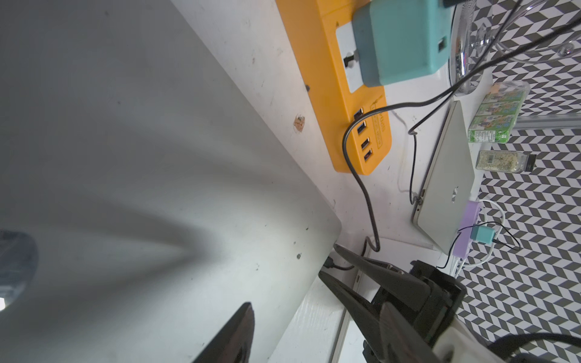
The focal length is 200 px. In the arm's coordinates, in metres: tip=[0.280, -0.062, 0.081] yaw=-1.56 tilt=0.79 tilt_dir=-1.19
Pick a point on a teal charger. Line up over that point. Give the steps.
Teal charger: at (402, 31)
Going straight down, the gripper lands at: (246, 259)
Gap right in the image ≈ 0.068 m
Gap up in the image ≈ 0.126 m
Image right, in the arm's axes = (cos(yaw), sin(yaw)) = (cos(-1.56), sin(-1.56)) = (0.011, -1.000)
Image up, in the arm's axes = (-sin(yaw), cos(yaw)) = (1.000, 0.011)
Move = gap right × image right + gap up × image up = 0.068 × (0.011, -1.000) + 0.126 × (1.000, 0.011) = (0.127, -0.067) m
Target = tip + move = (0.280, -0.062) + (0.127, -0.067) = (0.407, -0.129) m
Distance to move = √(0.127² + (-0.067)²) = 0.144 m
Lined up already (within 0.02 m)? 0.144 ≥ 0.02, so no
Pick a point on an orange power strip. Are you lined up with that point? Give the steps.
Orange power strip: at (313, 19)
Going straight down, the gripper lands at: (246, 259)
Gap right in the image ≈ 0.038 m
Gap up in the image ≈ 0.136 m
Image right, in the arm's axes = (cos(yaw), sin(yaw)) = (cos(-1.56), sin(-1.56)) = (0.011, -1.000)
Image up, in the arm's axes = (-sin(yaw), cos(yaw)) = (1.000, 0.011)
Move = gap right × image right + gap up × image up = 0.038 × (0.011, -1.000) + 0.136 × (1.000, 0.011) = (0.136, -0.037) m
Target = tip + move = (0.280, -0.062) + (0.136, -0.037) = (0.416, -0.099) m
Distance to move = √(0.136² + (-0.037)²) = 0.141 m
Lined up (within 0.02 m)? 0.141 ≥ 0.02, so no
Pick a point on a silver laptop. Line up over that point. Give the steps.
Silver laptop: at (444, 194)
Going straight down, the gripper lands at: (246, 259)
Gap right in the image ≈ 0.392 m
Gap up in the image ≈ -0.016 m, after correcting for the viewing angle (in raw pixels, the point is above the landing spot)
Image right, in the arm's axes = (cos(yaw), sin(yaw)) = (cos(-1.56), sin(-1.56)) = (0.011, -1.000)
Image up, in the arm's axes = (-sin(yaw), cos(yaw)) = (1.000, 0.011)
Move = gap right × image right + gap up × image up = 0.392 × (0.011, -1.000) + (-0.016) × (1.000, 0.011) = (-0.012, -0.392) m
Target = tip + move = (0.280, -0.062) + (-0.012, -0.392) = (0.268, -0.454) m
Distance to move = √((-0.012)² + (-0.392)²) = 0.392 m
Lined up already (within 0.02 m)? 0.392 ≥ 0.02, so no
